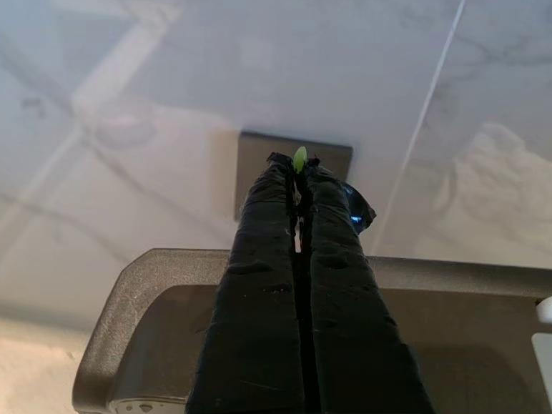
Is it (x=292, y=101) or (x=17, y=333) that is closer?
(x=292, y=101)

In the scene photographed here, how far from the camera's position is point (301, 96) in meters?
0.324

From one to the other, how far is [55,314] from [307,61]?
38.7 centimetres

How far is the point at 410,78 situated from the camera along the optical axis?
12.37 inches

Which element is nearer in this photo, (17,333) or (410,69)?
(410,69)

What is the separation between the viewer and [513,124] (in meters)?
0.329

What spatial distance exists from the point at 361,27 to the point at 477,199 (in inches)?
6.41

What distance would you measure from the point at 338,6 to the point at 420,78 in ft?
0.240

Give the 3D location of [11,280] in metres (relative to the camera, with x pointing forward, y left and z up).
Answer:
(0.465, 0.279, -0.078)

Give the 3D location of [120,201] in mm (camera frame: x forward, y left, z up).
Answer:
(389, 134, 4)

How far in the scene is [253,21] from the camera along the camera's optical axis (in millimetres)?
297

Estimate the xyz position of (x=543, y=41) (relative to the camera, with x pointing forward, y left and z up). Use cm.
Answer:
(29.7, -16.5, 10.2)

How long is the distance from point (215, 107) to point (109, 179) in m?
0.115

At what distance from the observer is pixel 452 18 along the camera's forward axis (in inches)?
11.46

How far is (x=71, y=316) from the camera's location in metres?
0.492

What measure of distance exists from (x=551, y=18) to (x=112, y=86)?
28.8 centimetres

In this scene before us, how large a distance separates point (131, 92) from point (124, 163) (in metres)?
0.062

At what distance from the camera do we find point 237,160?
356 mm

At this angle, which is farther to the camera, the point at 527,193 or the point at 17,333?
the point at 17,333

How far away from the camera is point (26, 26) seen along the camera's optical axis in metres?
0.306

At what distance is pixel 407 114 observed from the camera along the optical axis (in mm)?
328
